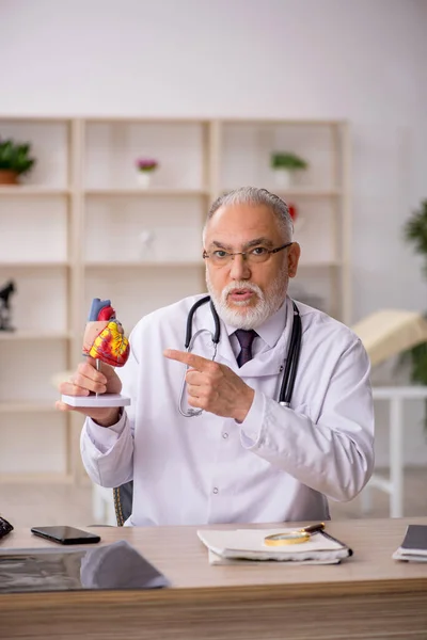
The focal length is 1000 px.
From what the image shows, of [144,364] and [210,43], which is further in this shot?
[210,43]

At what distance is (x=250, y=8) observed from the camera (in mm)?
6426

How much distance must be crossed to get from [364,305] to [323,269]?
1.21 ft

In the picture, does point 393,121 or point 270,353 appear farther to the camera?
point 393,121

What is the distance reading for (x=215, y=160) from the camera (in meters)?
6.21

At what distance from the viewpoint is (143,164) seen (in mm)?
6164

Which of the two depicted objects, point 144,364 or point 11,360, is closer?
point 144,364

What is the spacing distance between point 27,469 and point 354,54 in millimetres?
3422

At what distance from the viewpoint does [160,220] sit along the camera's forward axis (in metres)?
6.45

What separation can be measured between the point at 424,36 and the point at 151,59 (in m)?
1.82

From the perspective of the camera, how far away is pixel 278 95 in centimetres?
648

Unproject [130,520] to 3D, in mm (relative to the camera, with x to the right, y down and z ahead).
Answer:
(-181, 437, 2188)

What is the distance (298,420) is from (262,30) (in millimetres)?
4997

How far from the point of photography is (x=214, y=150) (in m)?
6.23

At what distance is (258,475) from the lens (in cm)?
207

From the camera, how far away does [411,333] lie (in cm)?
489

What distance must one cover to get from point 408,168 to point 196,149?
4.62 feet

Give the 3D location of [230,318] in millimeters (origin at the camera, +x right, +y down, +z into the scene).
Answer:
(36, -3, 2152)

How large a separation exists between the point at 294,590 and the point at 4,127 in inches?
208

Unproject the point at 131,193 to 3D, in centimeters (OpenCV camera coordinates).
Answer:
(-51, -79, 623)

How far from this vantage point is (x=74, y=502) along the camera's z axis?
5492 mm
